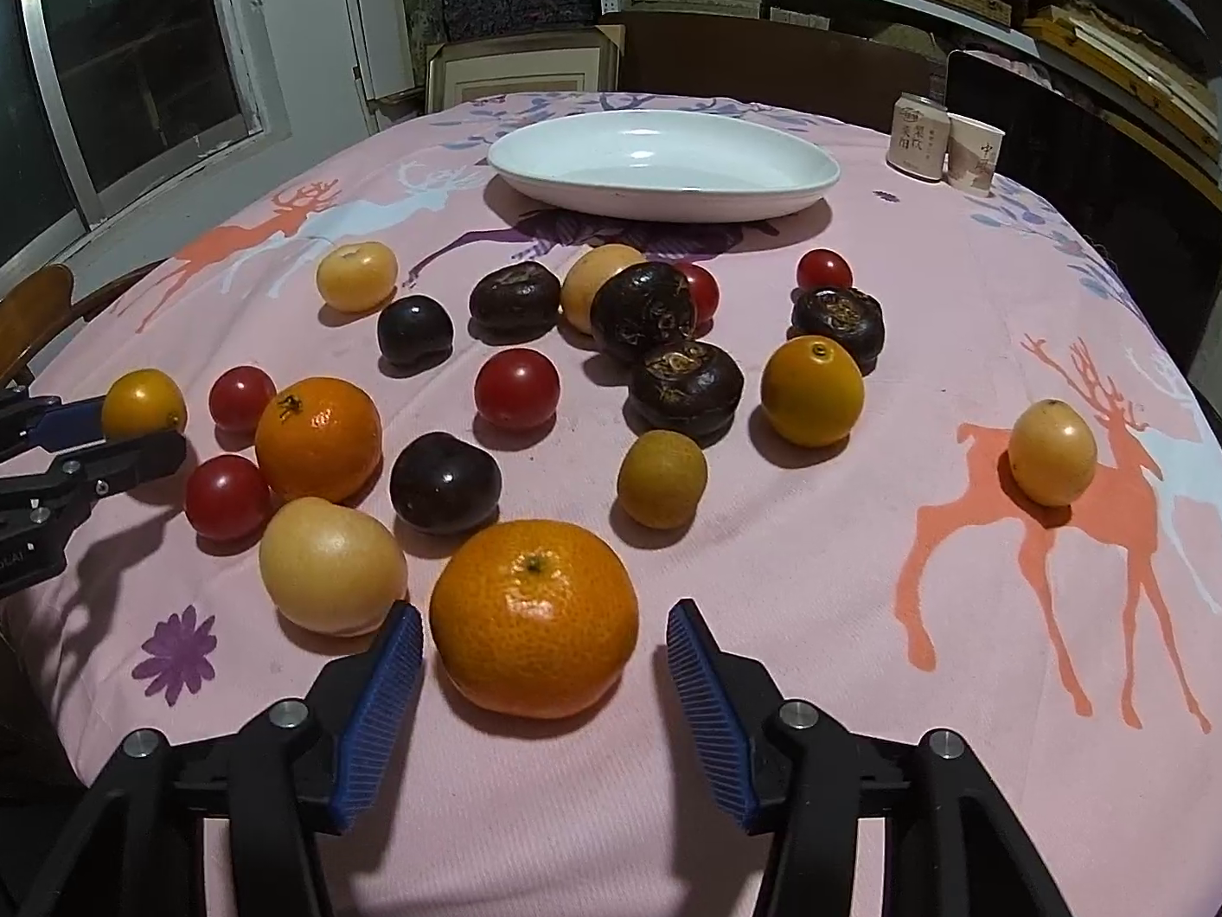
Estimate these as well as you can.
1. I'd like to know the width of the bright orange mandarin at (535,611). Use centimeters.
4.5
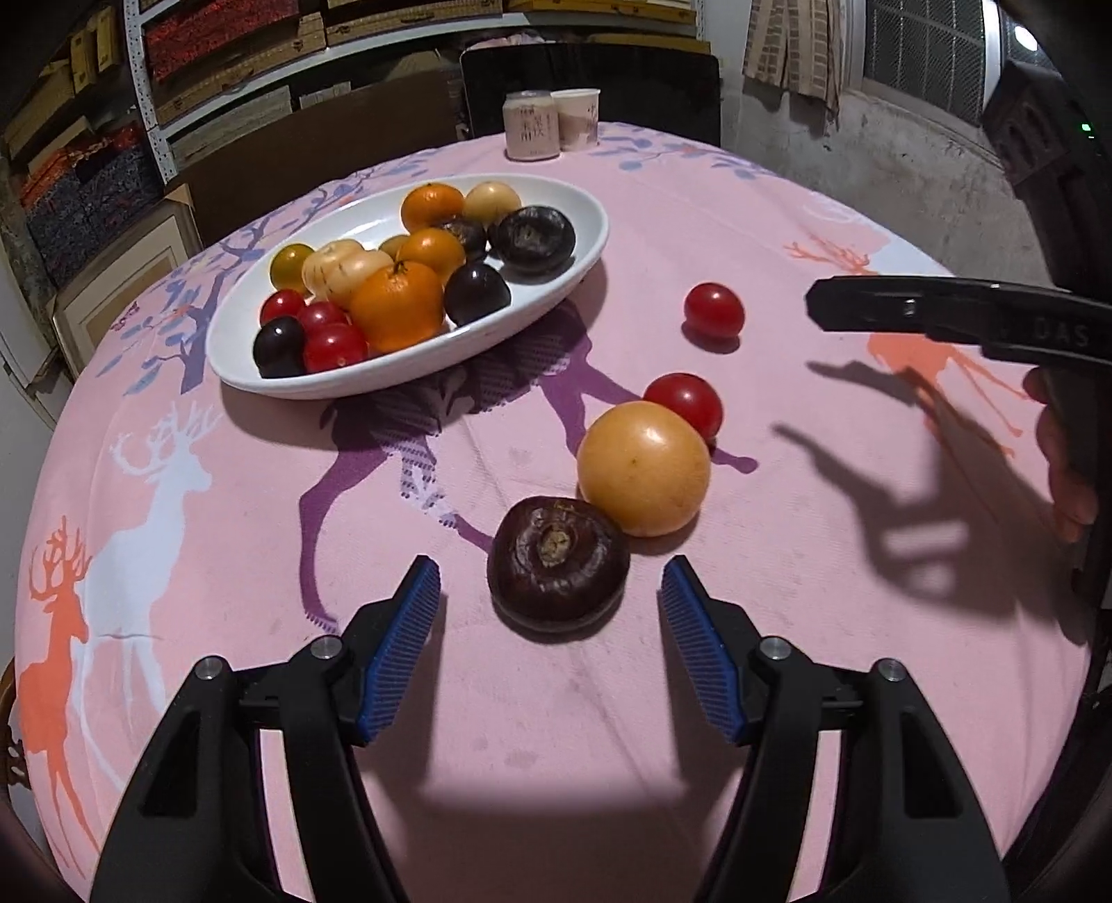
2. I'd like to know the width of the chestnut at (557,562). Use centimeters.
4.0
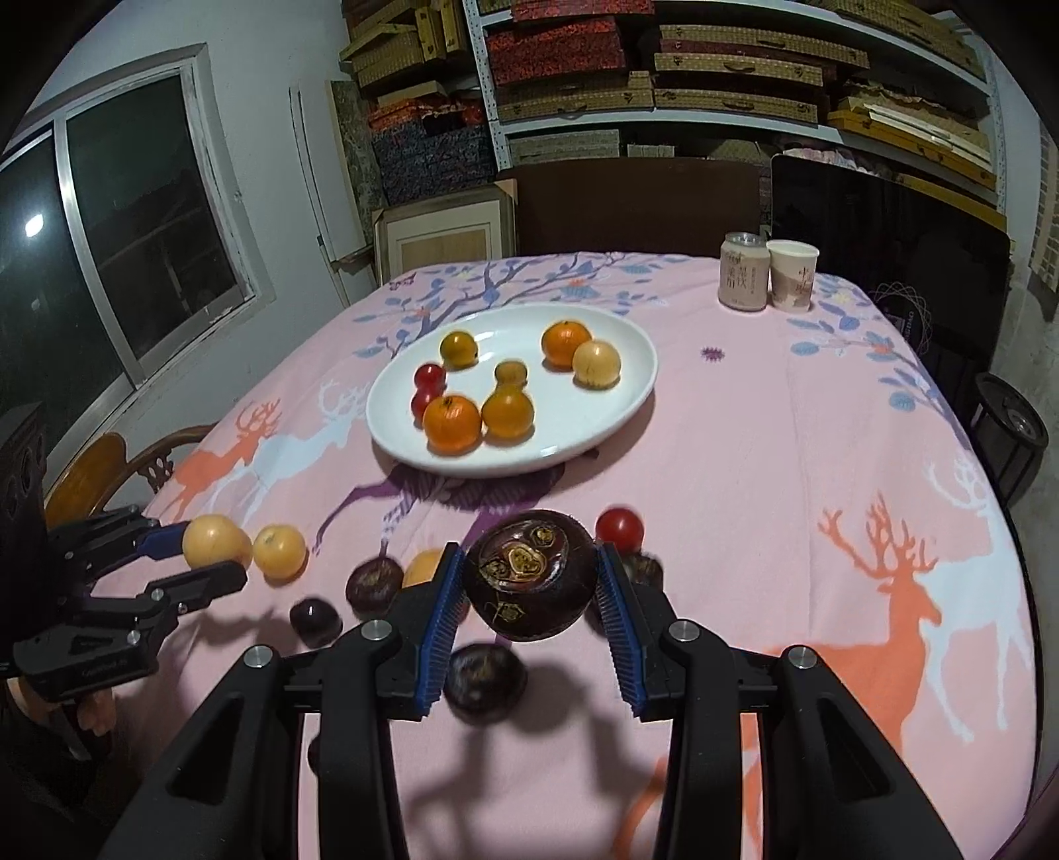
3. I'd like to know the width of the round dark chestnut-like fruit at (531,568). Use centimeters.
3.9
